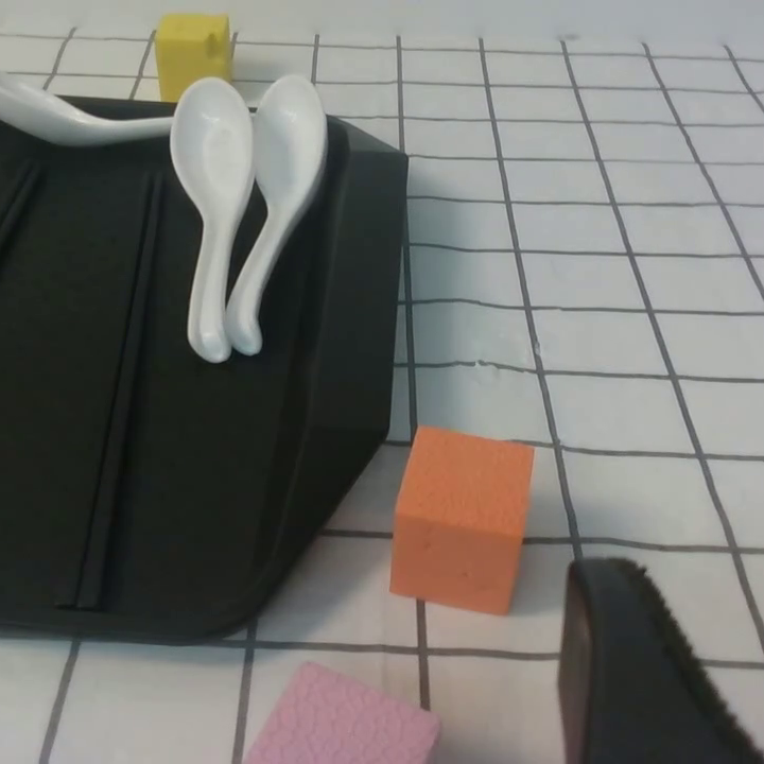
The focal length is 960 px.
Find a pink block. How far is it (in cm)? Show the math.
Pixel: (348, 723)
Edge pixels: (271, 713), (434, 713)
Apparent size = 434 - 271 = 163 px
Actual size ~ 3.9 cm
Distance from the camera = focal length * actual size / apparent size = 960 * 3.9 / 163 = 23.0 cm
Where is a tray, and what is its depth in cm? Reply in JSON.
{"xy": [348, 319], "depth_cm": 35.6}
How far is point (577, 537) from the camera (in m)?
0.310
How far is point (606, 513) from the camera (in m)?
0.318
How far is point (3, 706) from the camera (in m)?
0.268
